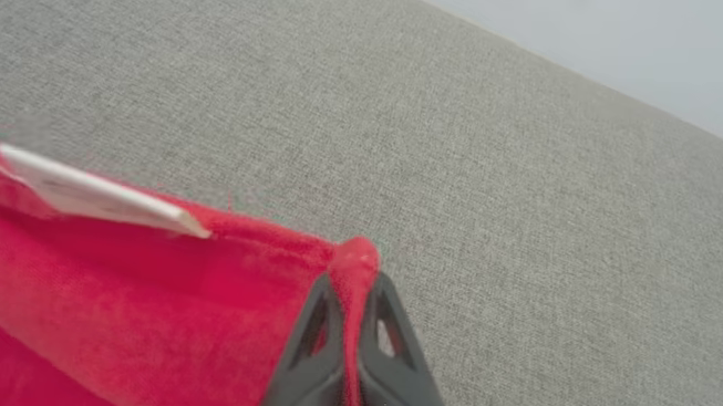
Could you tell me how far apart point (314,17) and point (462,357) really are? 0.188 meters.
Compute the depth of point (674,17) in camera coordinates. 0.443 meters.
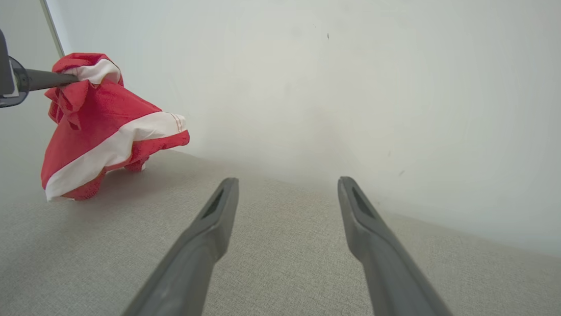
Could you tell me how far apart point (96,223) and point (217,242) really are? 0.364 meters.
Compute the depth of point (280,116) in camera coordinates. 0.560 meters.
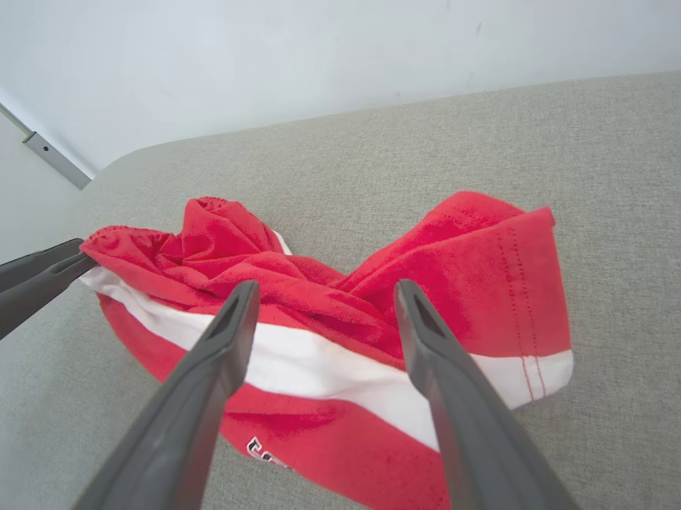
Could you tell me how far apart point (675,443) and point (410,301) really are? 0.145 meters.
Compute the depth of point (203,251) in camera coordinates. 0.236 meters.
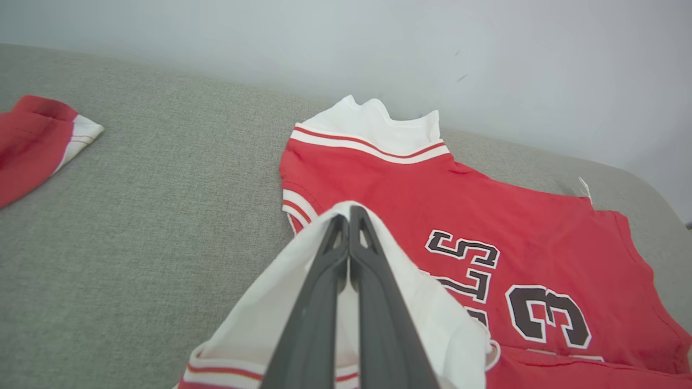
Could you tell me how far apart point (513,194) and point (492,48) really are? 0.242 meters.
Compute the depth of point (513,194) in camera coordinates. 0.261 meters.
